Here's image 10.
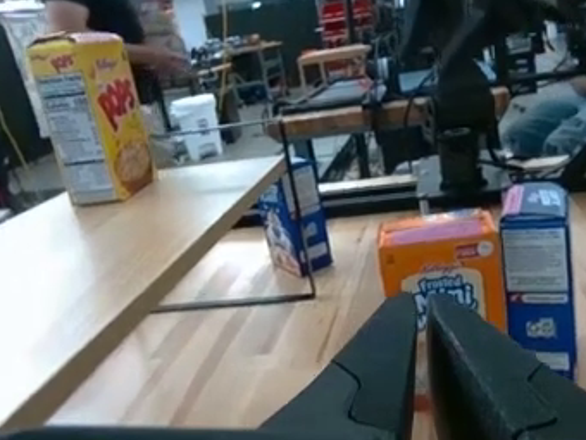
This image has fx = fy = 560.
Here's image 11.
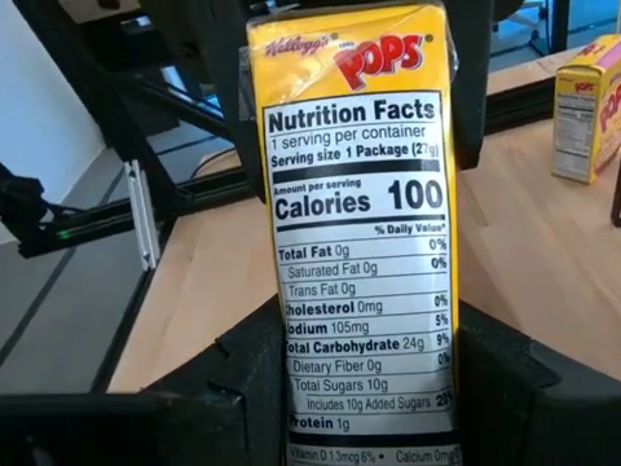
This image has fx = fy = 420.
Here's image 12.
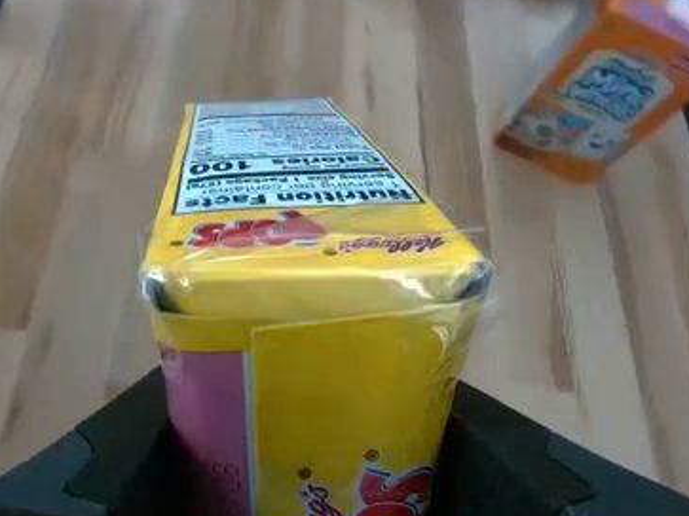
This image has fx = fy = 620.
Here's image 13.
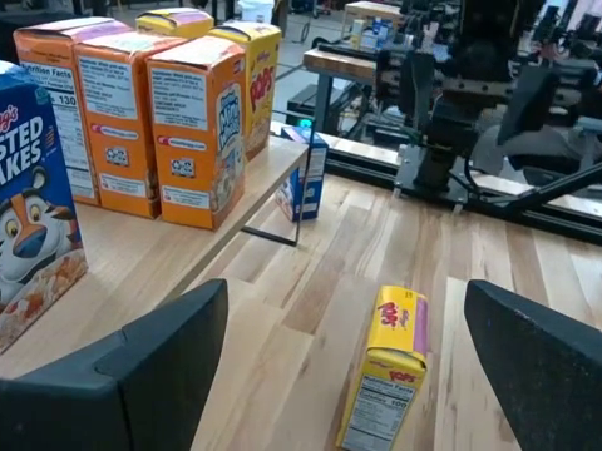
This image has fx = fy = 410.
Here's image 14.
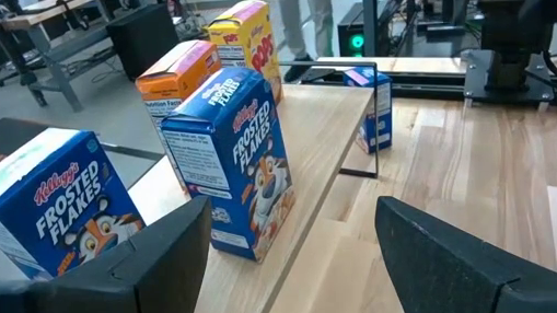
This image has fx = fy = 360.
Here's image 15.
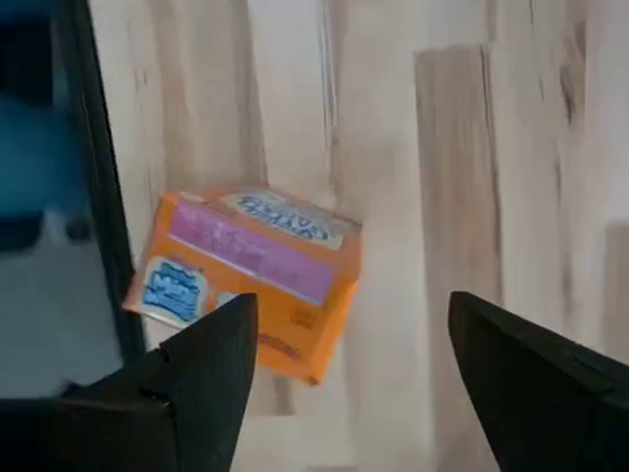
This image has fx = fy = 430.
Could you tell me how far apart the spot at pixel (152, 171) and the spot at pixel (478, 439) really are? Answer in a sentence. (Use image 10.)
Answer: The distance separating the spot at pixel (152, 171) and the spot at pixel (478, 439) is roughly 47.7 cm.
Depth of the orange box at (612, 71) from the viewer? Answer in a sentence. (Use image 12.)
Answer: The distance from the camera to the orange box at (612, 71) is 38.7 cm.
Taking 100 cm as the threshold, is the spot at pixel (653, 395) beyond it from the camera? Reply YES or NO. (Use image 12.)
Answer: NO.
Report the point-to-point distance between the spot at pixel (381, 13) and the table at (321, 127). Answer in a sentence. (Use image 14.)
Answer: The table at (321, 127) lies at a distance from the spot at pixel (381, 13) of about 179.8 cm.
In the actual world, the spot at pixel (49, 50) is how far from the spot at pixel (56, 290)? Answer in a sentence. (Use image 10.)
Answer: In the real scene, the spot at pixel (49, 50) and the spot at pixel (56, 290) are separated by 20.7 cm, point to point.
